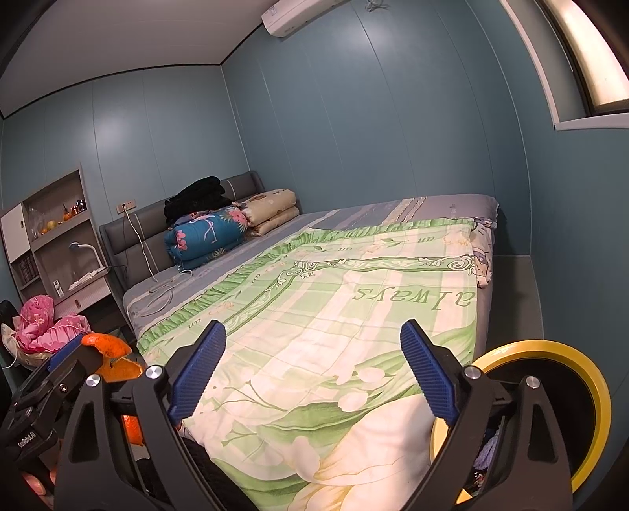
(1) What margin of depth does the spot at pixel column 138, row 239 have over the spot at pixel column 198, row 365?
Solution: Approx. 160.8 cm.
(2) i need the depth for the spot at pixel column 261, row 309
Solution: Approx. 80.0 cm.
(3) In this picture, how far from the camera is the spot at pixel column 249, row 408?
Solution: Approx. 38.5 cm.
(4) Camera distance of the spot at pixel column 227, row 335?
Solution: Approx. 68.3 cm.
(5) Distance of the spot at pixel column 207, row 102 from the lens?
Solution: Approx. 221.6 cm.
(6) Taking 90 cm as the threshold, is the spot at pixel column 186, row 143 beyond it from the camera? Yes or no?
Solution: Yes.
